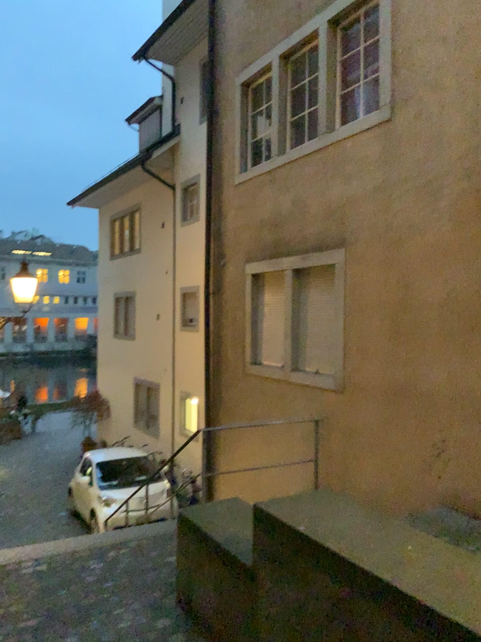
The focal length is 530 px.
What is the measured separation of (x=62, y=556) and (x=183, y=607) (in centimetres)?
134

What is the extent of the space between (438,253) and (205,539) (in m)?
3.01

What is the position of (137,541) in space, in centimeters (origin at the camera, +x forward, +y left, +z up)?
(470, 90, -201)

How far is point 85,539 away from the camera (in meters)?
4.80

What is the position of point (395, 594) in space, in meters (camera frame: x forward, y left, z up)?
(2.01, -0.59, -1.06)

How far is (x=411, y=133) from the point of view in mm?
4875

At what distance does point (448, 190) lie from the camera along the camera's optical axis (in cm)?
452

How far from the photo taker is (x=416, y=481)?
4.81m

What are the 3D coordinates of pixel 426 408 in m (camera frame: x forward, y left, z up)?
(4.72, -1.65, -0.84)

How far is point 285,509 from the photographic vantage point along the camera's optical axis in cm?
274

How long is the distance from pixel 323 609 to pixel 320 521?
1.21 feet

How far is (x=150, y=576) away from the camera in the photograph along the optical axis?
4020mm

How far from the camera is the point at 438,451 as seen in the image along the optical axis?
4582 mm

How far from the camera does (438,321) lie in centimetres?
460

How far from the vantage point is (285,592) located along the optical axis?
8.53 ft
